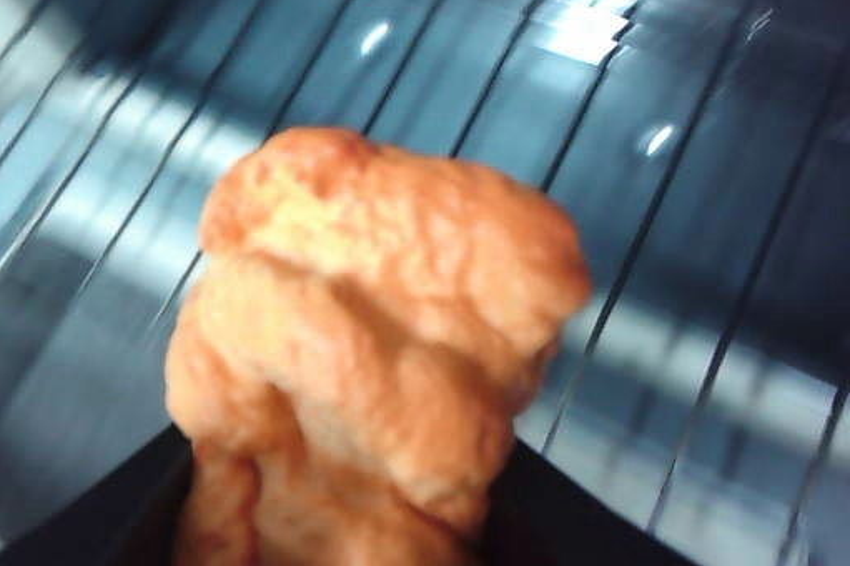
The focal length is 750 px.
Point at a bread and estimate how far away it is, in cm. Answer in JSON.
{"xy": [370, 347], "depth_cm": 8.6}
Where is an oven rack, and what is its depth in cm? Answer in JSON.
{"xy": [583, 148], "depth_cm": 24.3}
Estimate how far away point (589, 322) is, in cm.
22.8
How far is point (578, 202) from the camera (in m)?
0.236
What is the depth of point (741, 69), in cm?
24.0
